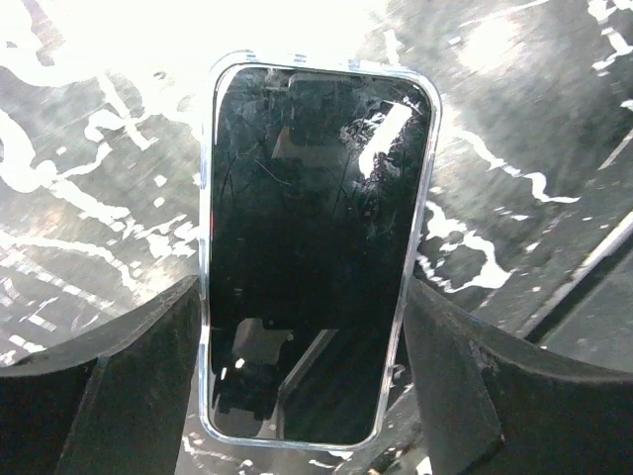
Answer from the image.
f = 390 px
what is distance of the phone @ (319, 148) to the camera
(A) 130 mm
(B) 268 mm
A
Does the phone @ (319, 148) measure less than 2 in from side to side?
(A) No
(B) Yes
A
